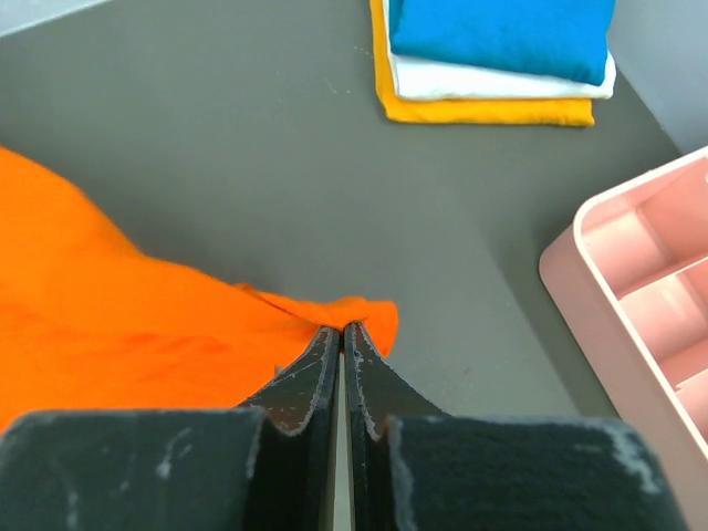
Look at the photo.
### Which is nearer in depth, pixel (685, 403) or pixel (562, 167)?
Pixel (685, 403)

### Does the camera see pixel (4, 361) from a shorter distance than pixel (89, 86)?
Yes

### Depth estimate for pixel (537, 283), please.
345 millimetres

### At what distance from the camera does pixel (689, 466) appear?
254 millimetres

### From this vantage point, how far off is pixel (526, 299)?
342 millimetres

